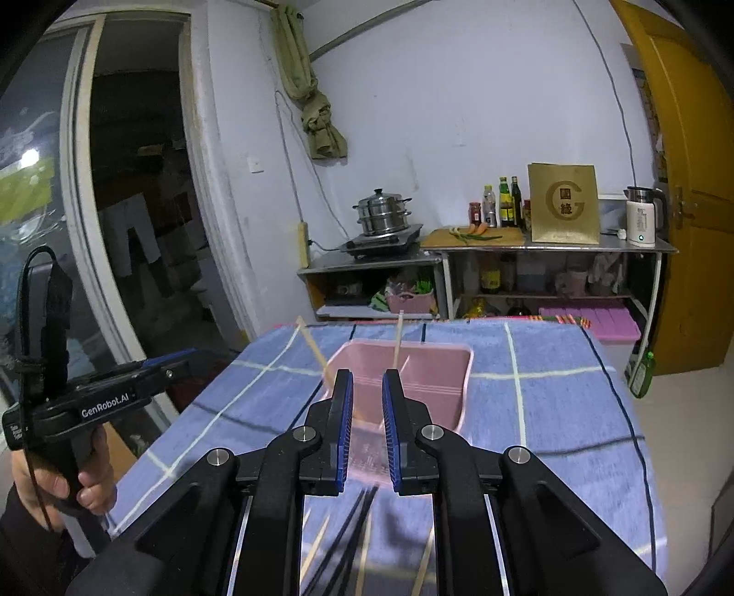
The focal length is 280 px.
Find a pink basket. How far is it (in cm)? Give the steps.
Pixel: (408, 303)
Opposite edges: (387, 303), (435, 302)
Size in pixels = √((435 − 387)² + (303 − 302)²) = 48 px
Physical size ≈ 22.4 cm
Distance = focal length × physical size / size in pixels = 280 × 22.4 / 48 = 130.7 cm
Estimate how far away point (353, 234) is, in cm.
177.0
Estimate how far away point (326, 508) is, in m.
0.262
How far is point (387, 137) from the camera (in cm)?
140.8
